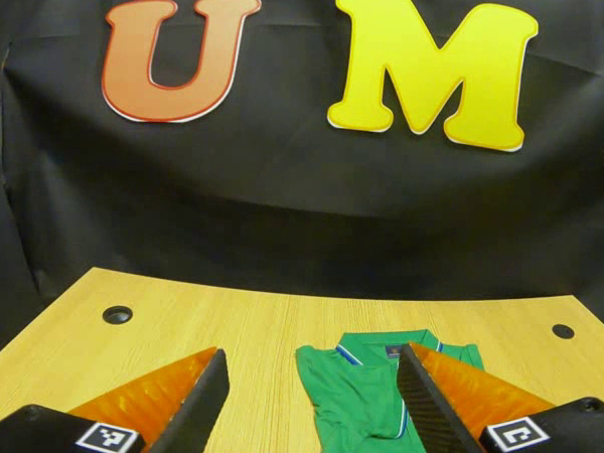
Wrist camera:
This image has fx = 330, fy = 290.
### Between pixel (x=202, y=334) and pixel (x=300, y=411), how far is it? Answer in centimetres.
about 21.3 cm

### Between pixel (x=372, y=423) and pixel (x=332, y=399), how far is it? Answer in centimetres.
about 6.5 cm

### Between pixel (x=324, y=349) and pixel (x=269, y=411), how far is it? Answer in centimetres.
about 15.4 cm

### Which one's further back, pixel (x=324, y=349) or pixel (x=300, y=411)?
pixel (x=324, y=349)

